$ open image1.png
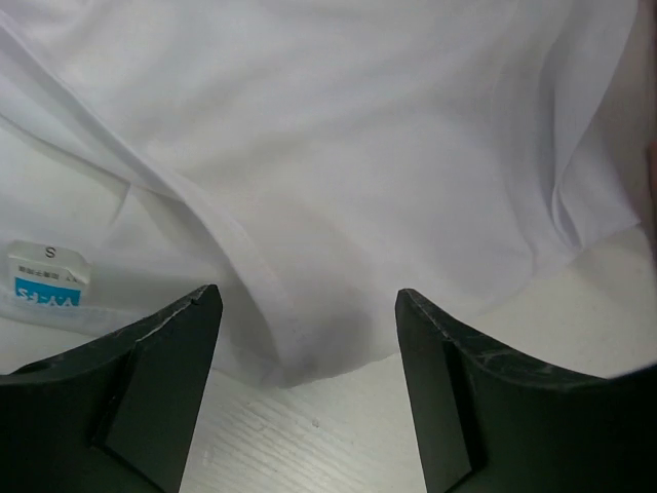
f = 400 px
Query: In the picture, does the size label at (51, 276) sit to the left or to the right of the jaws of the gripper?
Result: left
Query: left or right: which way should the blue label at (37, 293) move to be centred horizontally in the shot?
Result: right
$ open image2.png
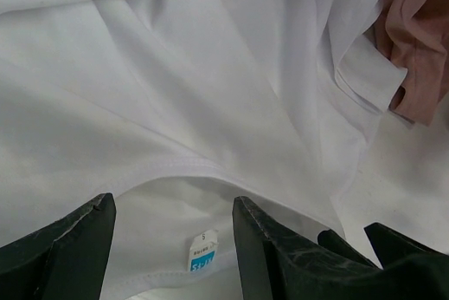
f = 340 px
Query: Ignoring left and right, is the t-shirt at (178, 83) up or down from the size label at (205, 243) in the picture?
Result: up
